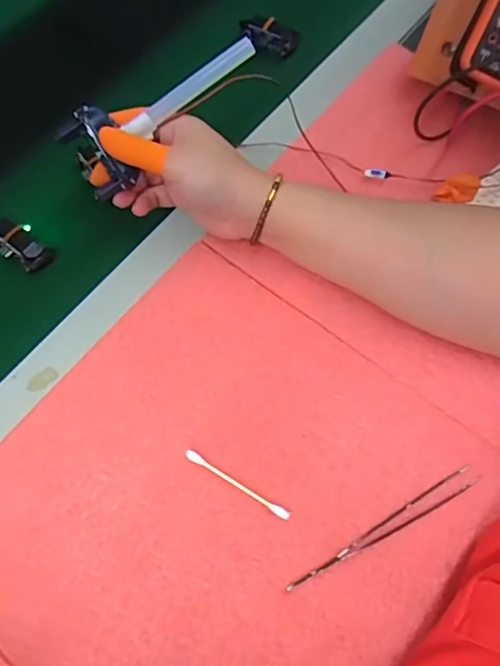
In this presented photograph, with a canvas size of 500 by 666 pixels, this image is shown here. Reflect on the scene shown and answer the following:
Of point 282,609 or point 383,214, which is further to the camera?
point 383,214

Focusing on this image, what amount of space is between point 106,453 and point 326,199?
0.714ft

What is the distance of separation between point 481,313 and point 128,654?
0.291 m

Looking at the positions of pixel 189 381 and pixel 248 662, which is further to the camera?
pixel 189 381

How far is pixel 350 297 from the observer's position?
0.363 meters

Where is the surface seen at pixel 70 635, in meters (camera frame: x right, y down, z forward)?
(-0.101, 0.170, 0.287)

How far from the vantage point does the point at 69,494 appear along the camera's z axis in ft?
1.029

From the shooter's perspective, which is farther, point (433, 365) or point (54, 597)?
point (433, 365)

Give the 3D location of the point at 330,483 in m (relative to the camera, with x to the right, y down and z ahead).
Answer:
(0.050, 0.094, 0.318)

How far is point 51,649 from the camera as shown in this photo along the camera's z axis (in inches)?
11.16

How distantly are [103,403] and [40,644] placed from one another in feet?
0.454

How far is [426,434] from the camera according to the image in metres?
0.331

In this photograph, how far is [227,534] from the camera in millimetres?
307

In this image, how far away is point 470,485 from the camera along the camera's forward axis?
1.037 feet

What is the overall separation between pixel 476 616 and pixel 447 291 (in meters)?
0.183

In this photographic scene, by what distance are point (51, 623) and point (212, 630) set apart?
0.299 ft

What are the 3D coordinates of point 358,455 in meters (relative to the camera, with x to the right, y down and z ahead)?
(0.069, 0.078, 0.325)

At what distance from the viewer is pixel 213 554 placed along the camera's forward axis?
0.996ft

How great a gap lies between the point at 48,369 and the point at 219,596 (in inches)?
7.26

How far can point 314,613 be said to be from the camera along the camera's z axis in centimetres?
29.2

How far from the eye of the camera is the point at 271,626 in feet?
0.948
